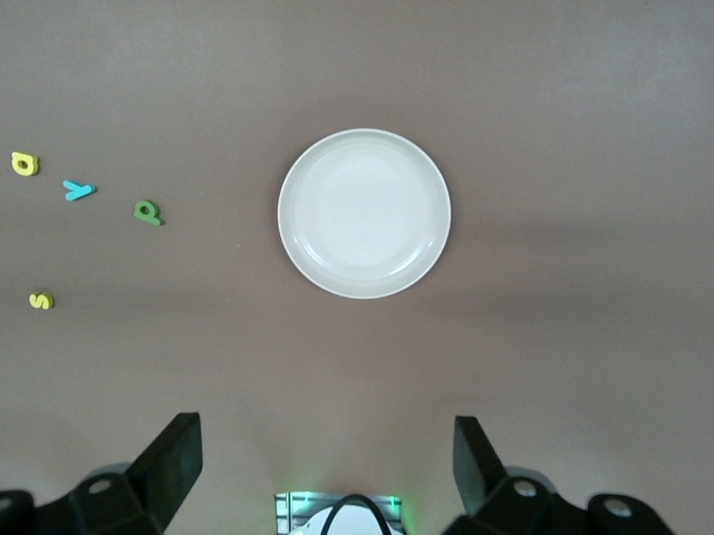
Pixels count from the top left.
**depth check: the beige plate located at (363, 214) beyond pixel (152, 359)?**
nope

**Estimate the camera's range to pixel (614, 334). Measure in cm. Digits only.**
56

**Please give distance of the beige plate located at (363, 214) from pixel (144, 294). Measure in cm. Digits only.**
30

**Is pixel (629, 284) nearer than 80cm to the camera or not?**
yep

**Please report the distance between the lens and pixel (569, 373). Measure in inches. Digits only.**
23

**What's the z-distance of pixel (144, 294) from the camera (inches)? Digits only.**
22

